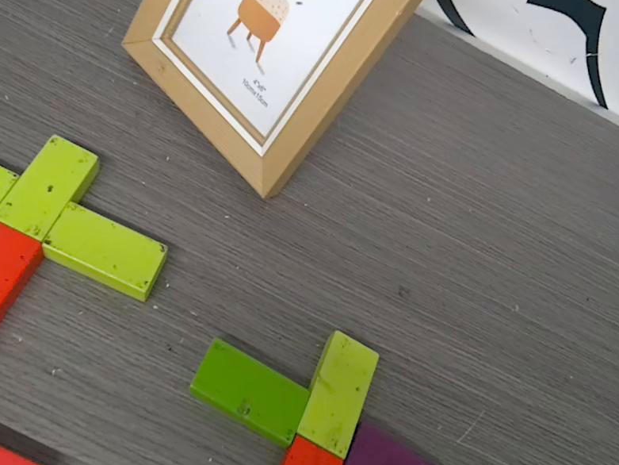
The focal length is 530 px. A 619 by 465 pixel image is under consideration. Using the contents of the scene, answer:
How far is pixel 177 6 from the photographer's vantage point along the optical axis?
0.33m

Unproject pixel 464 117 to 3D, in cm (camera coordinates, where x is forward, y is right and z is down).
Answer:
(43.5, 12.3, -8.7)

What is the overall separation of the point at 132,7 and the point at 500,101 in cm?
30.3

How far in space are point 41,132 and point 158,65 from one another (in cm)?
8.3

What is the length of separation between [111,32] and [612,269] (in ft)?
1.32

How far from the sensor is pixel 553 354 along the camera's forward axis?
358mm

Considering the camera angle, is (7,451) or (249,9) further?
(249,9)

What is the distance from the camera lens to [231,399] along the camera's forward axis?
0.890 feet

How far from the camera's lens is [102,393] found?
0.883ft

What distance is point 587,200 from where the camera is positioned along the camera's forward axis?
437 millimetres

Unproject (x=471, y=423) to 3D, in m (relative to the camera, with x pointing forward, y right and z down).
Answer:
(0.318, 0.095, 0.105)

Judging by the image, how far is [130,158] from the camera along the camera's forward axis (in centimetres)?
33.5

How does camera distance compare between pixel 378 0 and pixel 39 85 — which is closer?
pixel 378 0

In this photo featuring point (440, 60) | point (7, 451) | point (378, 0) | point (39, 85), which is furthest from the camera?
point (440, 60)

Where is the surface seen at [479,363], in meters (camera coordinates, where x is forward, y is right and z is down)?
(0.338, 0.106, 0.076)

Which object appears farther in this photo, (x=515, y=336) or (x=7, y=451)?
(x=515, y=336)

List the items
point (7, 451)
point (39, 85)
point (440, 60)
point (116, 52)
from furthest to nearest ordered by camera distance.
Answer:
point (440, 60)
point (116, 52)
point (39, 85)
point (7, 451)

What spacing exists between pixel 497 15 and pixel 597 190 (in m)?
0.17

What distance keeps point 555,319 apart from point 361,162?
0.550ft

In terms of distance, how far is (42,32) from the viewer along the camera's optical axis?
36.1 centimetres

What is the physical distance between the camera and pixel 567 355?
0.36 meters

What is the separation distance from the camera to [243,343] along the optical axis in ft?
0.98
